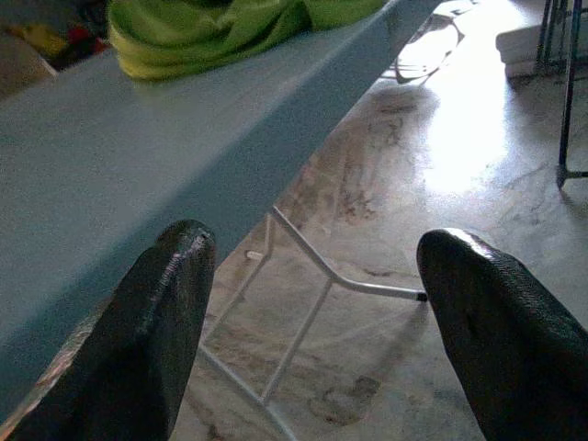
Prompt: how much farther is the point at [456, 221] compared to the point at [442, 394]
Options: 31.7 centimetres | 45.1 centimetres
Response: 31.7 centimetres

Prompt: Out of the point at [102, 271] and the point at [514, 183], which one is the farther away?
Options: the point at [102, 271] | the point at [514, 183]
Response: the point at [514, 183]

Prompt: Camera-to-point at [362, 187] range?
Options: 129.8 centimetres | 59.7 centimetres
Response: 129.8 centimetres

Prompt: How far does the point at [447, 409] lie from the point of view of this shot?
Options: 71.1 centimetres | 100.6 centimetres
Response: 71.1 centimetres

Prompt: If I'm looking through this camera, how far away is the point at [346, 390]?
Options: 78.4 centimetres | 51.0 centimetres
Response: 78.4 centimetres

